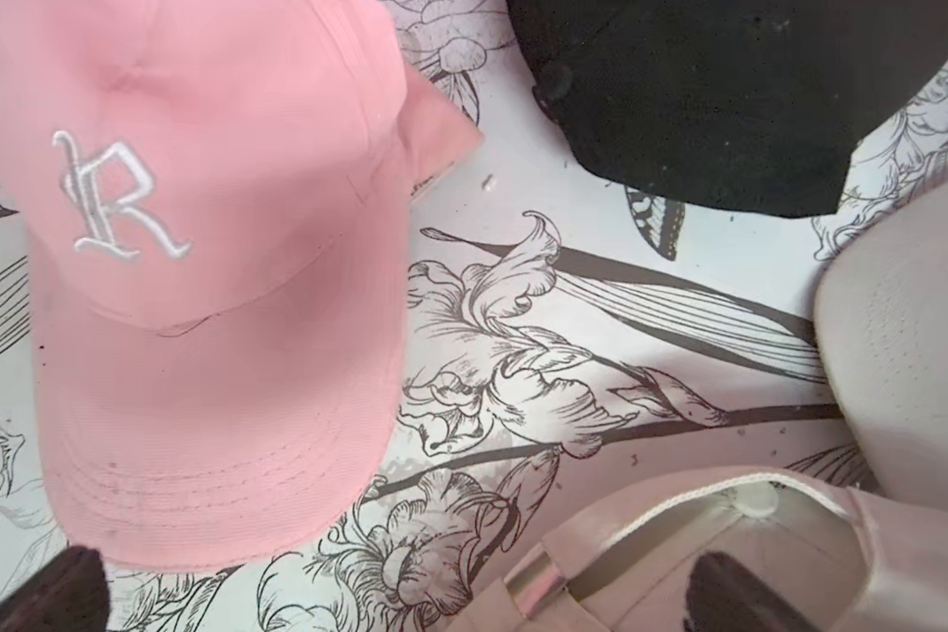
Q: In which vertical direction, as seen in the image, should the gripper move to get farther from the pink cap at pixel [205, 125]?
A: down
Q: Based on this photo, does the white embroidered monogram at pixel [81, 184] appear right of the end effector? Answer yes or no.
A: no
Q: Quick question: if the gripper goes left, does it move toward the pink cap at pixel [205, 125]? Answer yes or no.
A: yes
Q: So if the arm pushes the gripper 7 centimetres forward, do the fingertips end up past the white embroidered monogram or not? Answer yes or no.
A: no
